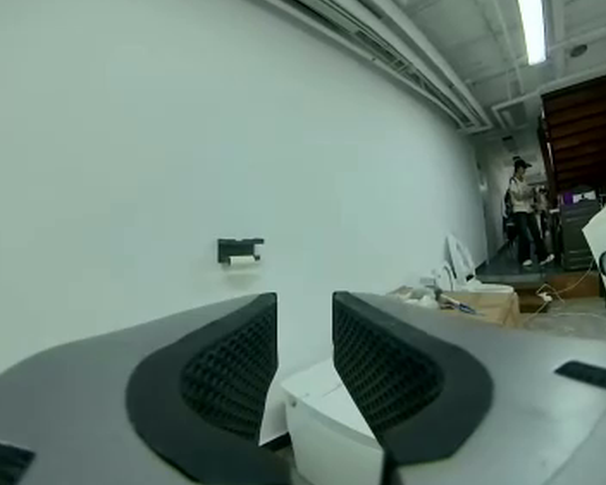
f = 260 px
* **the spot at pixel (219, 69) camera distance:** 1.00 metres.
* **the spot at pixel (410, 93) distance from lens:** 2.35 metres.
* **farther one between the spot at pixel (386, 52) and the spot at pixel (128, 176):** The spot at pixel (386, 52).
* **3D dist the spot at pixel (128, 176) to the spot at pixel (496, 279):** 3.99 metres.
* **the spot at pixel (496, 279) compared to the spot at pixel (105, 253), nearer:** The spot at pixel (105, 253).
